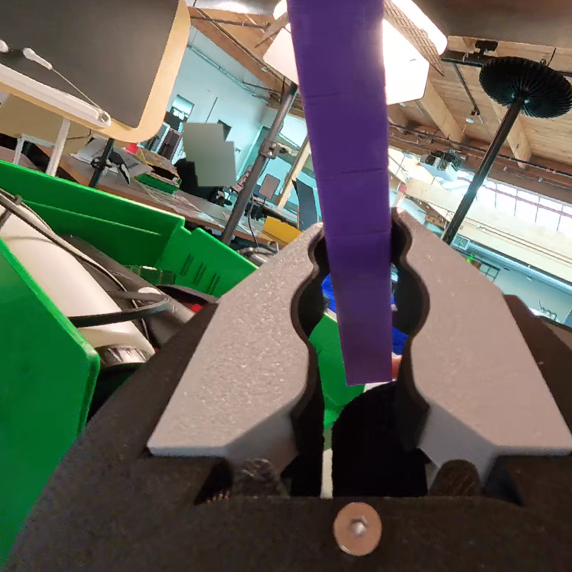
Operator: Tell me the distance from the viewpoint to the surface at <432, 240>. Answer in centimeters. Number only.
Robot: 10.7
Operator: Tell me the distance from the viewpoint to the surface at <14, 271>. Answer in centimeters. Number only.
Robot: 18.2
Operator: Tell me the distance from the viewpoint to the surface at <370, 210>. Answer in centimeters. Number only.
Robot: 10.6
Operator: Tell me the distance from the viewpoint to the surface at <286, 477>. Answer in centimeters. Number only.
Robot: 24.4
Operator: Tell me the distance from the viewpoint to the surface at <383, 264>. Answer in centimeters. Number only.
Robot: 11.9
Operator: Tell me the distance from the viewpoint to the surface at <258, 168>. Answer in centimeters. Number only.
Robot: 84.5
